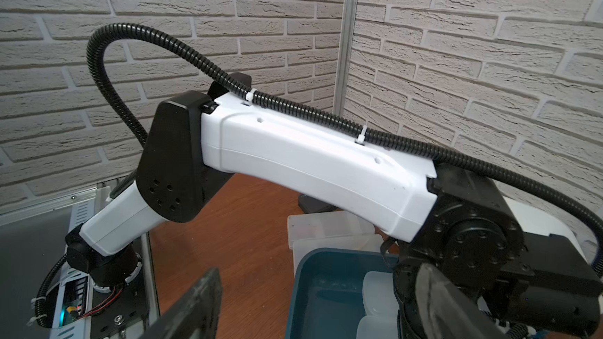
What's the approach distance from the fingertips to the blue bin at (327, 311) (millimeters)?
about 176 millimetres
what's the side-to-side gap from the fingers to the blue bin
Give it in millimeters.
right: 8 millimetres
